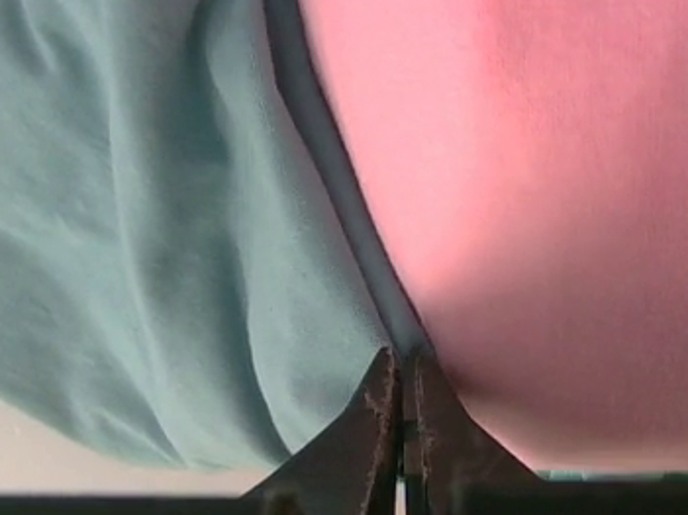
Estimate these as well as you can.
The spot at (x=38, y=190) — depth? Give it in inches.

approximately 8.9 inches

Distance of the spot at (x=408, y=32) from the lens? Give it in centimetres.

approximately 12.2 centimetres

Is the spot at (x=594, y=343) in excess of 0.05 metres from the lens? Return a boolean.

true

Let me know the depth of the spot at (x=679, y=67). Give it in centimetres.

approximately 9.3 centimetres

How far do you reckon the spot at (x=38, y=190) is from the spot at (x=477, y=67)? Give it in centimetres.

approximately 15.7 centimetres

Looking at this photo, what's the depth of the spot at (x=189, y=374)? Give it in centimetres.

approximately 21.0 centimetres

